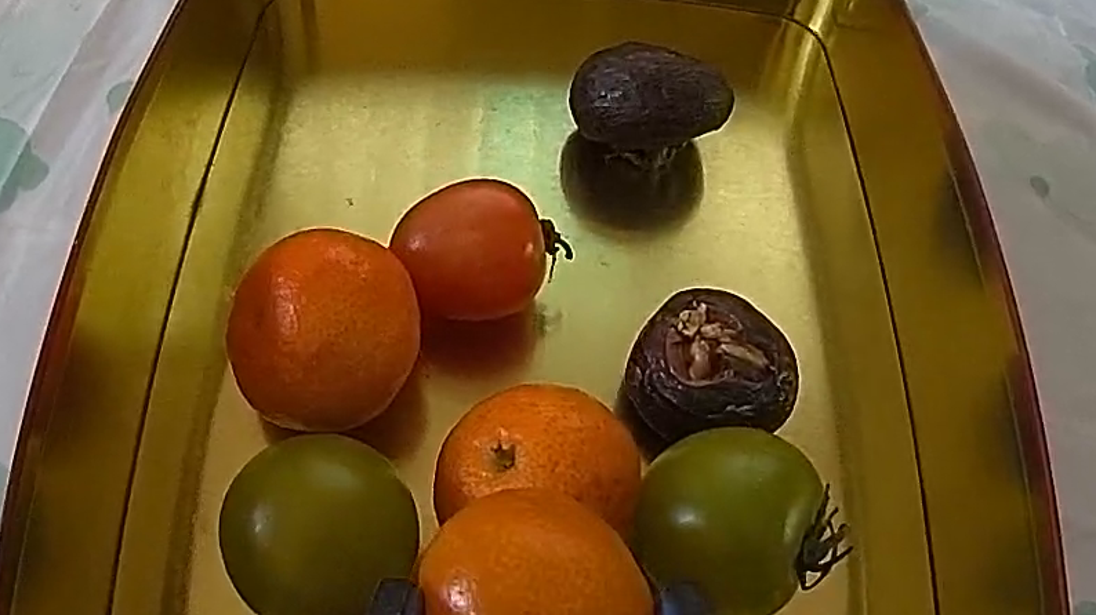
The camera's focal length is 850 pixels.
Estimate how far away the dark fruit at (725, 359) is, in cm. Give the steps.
Physical size ≈ 3.5 cm
Endpoints: (626, 371), (793, 352)
Size in the image = √((793 − 626)² + (371 − 352)²) = 168 px
Distance = focal length × physical size / size in the image = 850 × 3.5 / 168 = 17.7 cm
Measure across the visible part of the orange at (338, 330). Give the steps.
Physical size ≈ 3.8 cm
Endpoints: (227, 330), (418, 330)
Size in the image = 418 − 227 = 191 px
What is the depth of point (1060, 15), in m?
0.28
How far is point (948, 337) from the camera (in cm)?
17.0
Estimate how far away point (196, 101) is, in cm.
18.7
